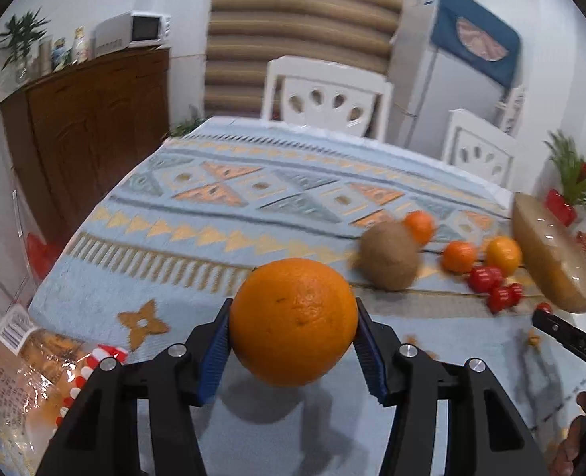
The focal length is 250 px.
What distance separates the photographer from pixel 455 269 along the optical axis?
0.720 feet

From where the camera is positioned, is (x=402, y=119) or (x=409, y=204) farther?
(x=402, y=119)

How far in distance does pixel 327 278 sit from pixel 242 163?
27.2 cm

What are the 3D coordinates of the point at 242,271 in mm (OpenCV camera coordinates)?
(-40, 27, 194)

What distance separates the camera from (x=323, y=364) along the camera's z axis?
3.35 inches

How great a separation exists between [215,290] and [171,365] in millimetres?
116

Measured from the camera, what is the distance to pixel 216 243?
21.2 centimetres

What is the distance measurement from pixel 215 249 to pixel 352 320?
14.8cm

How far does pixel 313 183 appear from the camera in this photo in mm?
312

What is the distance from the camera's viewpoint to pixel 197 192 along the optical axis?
10.35 inches

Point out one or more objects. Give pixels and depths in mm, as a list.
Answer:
- large round orange (294,322): 83 mm

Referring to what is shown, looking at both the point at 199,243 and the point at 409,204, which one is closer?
the point at 199,243

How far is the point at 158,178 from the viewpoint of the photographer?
0.890 feet

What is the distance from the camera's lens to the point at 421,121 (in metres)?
1.006

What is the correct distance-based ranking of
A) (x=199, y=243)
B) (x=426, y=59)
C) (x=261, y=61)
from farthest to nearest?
1. (x=261, y=61)
2. (x=426, y=59)
3. (x=199, y=243)

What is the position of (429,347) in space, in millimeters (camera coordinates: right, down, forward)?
(112, 89, 164)

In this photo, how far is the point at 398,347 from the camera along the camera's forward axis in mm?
77

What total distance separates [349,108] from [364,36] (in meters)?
1.202
